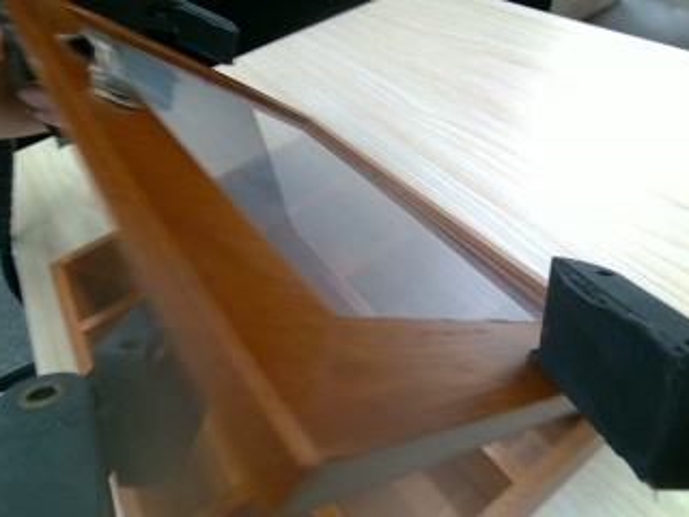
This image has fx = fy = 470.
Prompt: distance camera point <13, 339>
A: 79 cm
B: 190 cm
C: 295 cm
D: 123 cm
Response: D: 123 cm

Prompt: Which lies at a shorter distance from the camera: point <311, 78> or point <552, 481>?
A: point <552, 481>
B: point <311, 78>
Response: A: point <552, 481>

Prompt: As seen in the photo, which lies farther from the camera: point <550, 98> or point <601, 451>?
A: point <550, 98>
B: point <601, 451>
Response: A: point <550, 98>

